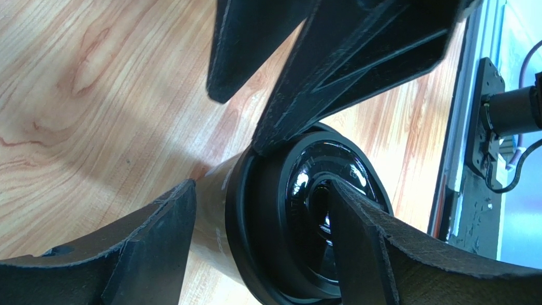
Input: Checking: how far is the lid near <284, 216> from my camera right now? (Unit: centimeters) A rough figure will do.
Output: 13 cm
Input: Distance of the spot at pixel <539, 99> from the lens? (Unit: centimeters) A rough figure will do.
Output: 43 cm
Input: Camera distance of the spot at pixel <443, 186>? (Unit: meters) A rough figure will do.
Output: 0.42 m
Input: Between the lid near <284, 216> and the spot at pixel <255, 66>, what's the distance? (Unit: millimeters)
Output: 67 mm
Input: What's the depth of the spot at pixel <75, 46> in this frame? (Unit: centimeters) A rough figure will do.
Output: 19 cm
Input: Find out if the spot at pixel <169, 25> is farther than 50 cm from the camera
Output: Nope
